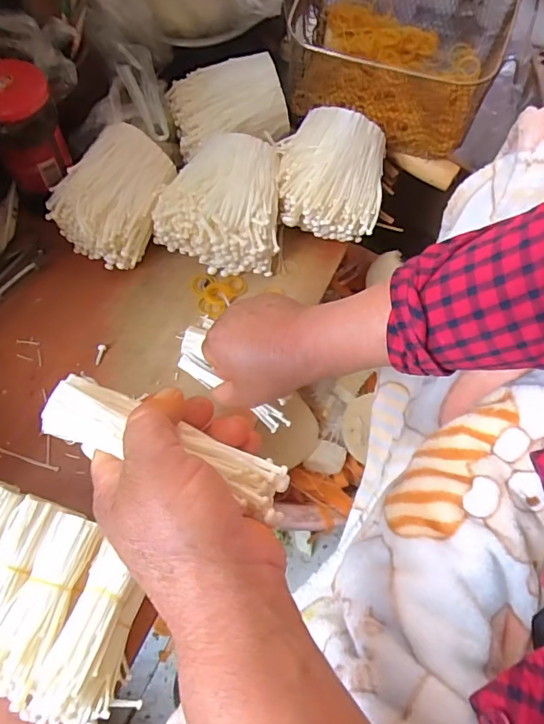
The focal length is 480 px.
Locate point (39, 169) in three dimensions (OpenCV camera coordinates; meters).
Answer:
(-0.212, -0.176, 0.442)

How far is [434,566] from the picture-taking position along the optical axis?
0.884 feet

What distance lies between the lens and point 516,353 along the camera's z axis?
0.295 meters

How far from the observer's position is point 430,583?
26.5 cm

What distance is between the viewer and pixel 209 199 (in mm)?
455

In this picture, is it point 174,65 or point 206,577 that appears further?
point 174,65

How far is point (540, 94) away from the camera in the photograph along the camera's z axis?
2.454ft

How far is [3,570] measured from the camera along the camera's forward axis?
0.332m

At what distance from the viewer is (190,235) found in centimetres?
46.3

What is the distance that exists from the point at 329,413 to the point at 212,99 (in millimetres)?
361

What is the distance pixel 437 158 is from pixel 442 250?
273mm

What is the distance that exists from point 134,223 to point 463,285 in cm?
31.3

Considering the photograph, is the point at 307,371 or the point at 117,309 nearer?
the point at 307,371

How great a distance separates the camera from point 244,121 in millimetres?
504

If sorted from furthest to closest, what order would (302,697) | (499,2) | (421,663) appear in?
(499,2) > (421,663) > (302,697)

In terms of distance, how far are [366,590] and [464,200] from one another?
0.315 meters

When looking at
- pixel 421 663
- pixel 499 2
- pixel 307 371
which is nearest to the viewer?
pixel 421 663

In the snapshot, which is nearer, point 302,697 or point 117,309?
point 302,697

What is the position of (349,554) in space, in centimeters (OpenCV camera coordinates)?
(5.2, 12.8, 32.3)

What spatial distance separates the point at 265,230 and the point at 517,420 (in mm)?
283

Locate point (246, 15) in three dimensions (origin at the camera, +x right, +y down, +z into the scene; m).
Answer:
(-0.027, -0.356, 0.496)

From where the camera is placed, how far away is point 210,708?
0.553ft

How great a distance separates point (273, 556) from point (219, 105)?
0.451 meters
